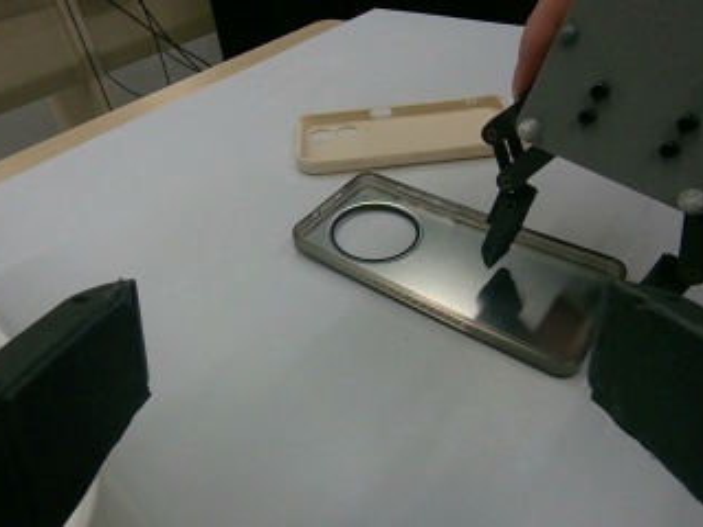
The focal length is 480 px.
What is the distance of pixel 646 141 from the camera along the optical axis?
0.156 metres

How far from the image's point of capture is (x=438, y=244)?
0.277 metres

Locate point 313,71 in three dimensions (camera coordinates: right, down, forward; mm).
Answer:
(-41, -202, 498)

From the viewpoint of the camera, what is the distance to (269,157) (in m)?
0.371

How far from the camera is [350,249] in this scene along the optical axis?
11.05 inches

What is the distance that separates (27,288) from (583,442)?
299 mm

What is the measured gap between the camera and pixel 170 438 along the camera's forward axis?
0.641 feet

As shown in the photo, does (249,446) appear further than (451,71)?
No

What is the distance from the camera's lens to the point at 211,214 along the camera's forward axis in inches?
12.51

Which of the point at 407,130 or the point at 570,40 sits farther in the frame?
the point at 407,130

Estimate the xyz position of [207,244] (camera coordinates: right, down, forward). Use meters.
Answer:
(-0.090, -0.012, 0.292)

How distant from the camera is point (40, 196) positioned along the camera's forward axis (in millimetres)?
351

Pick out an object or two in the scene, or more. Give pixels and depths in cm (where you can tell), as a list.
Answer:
- clear case (436, 264)
- beige case (403, 132): 37.9 cm

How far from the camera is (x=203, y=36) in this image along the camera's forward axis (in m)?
1.765

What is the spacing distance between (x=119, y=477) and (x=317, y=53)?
48.5 cm

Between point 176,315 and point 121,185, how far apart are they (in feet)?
0.528

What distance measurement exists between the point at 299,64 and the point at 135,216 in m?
0.284

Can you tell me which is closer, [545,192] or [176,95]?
[545,192]
